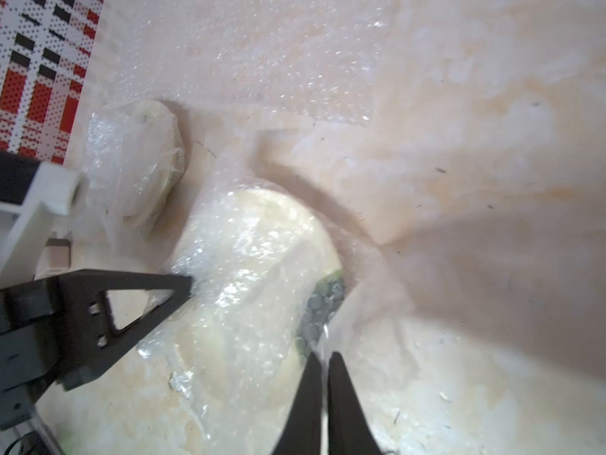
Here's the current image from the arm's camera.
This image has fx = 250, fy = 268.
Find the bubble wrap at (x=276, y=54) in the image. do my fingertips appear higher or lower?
lower

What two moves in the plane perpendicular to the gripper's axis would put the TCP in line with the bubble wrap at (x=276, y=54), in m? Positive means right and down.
(-0.042, -0.116)

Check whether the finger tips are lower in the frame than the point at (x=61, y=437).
no

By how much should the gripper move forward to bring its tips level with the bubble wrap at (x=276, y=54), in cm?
22.9

